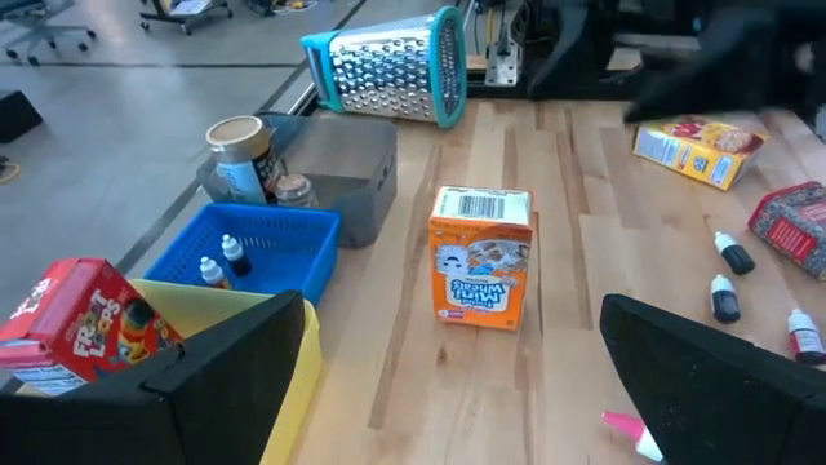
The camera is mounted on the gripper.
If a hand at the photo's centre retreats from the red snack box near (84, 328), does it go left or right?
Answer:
Right.
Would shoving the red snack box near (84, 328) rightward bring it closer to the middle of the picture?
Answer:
Yes.
